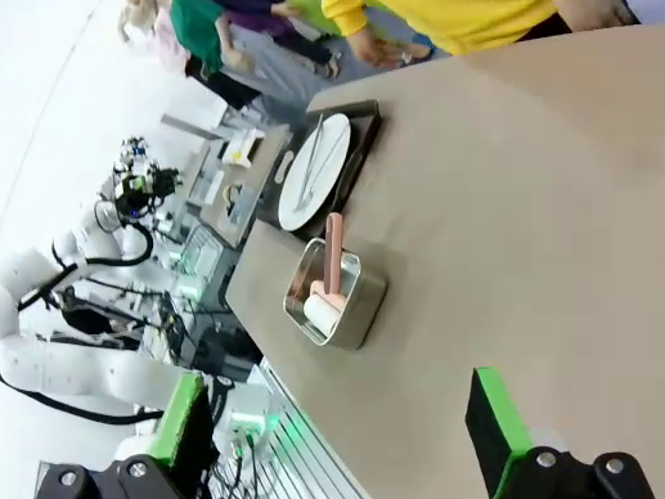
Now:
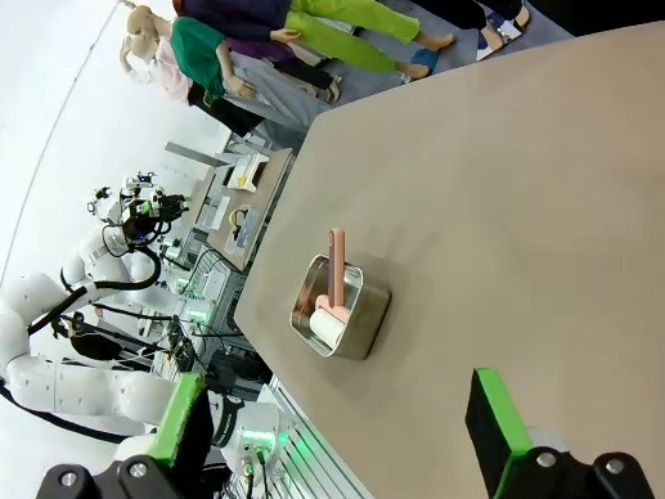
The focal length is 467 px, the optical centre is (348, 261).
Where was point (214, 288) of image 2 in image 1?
[206, 264]
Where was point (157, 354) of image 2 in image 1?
[147, 329]
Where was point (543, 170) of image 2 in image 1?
[551, 165]
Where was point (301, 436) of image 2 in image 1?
[291, 419]
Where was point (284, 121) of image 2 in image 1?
[282, 96]
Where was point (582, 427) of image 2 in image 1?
[580, 433]
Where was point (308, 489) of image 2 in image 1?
[296, 473]
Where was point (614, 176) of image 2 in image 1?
[624, 178]
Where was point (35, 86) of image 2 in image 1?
[31, 57]
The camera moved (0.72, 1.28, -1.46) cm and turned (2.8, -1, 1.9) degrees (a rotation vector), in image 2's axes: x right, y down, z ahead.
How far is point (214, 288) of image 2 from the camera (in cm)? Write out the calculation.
Match in image 1: (206, 264)
Lens distortion: small
With the camera's turn undone = (206, 264) rotated by (-2.8, 1, -1.9) degrees = (215, 291)
Parallax in y = 291 - 288 = 3 px, too small to triangulate
Depth by eye ≈ 211.6 cm
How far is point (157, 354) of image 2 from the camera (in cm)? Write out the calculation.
Match in image 1: (147, 329)
Lens distortion: too large to triangulate
Depth by eye ≈ 284.8 cm
